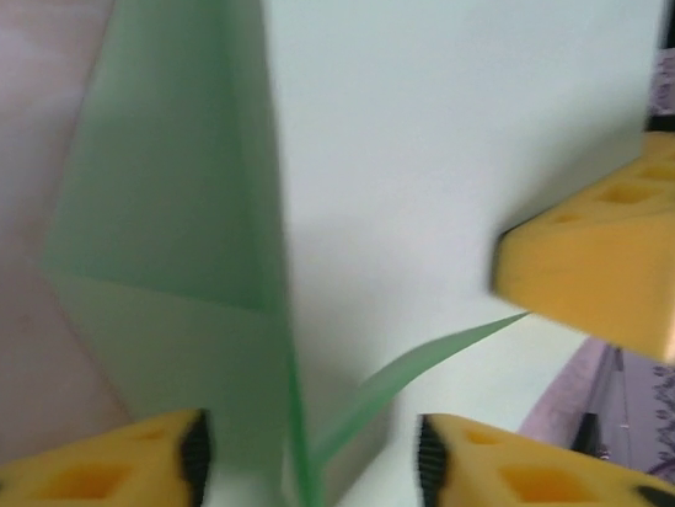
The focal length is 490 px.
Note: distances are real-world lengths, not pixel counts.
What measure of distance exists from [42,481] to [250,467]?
0.058 metres

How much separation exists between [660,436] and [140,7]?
0.755 m

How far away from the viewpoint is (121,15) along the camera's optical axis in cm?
9.4

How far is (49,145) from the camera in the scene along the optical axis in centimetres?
8.3

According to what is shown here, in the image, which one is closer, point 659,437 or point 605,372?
point 605,372

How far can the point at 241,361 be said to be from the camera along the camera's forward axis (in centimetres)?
11.3

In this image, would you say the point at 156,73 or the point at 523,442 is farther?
the point at 156,73

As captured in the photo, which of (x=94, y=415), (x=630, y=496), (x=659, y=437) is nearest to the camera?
(x=630, y=496)

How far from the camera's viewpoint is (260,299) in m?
0.118

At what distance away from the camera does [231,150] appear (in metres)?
0.113

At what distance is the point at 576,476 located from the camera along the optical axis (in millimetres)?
70

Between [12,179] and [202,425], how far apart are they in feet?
0.181

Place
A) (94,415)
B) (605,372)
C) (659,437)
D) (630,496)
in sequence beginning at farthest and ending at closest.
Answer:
(659,437) → (605,372) → (94,415) → (630,496)

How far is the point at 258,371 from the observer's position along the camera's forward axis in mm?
116

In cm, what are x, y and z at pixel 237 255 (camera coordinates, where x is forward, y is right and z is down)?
(11.5, -2.4, 0.0)

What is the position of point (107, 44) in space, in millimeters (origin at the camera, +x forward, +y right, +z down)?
(92, -45, -41)

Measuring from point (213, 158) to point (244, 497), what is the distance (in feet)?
0.264

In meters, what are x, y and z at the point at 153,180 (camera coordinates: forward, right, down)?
(0.099, -0.038, -0.015)

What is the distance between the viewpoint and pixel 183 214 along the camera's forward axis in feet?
0.341

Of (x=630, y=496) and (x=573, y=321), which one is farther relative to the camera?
(x=573, y=321)

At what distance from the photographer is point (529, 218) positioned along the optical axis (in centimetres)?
12.0

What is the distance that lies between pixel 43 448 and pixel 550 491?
8.3 cm
